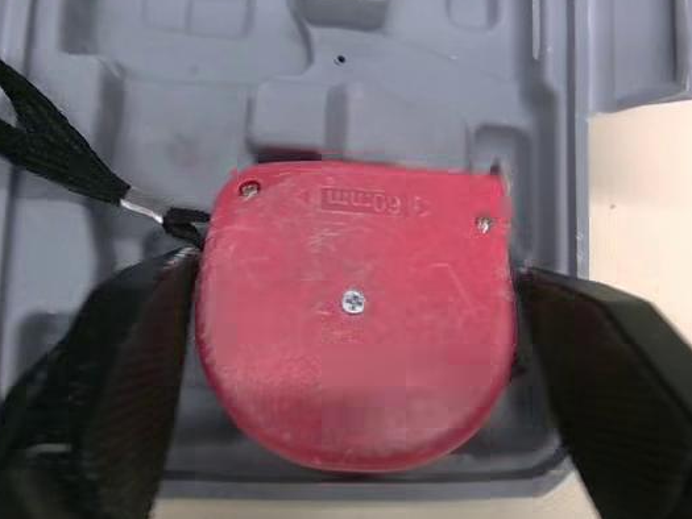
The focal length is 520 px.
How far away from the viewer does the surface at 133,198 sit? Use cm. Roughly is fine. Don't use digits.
eleven centimetres
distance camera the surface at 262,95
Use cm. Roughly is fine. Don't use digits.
eleven centimetres
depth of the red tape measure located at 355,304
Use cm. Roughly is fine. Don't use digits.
nine centimetres
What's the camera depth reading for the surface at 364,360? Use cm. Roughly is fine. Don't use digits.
nine centimetres
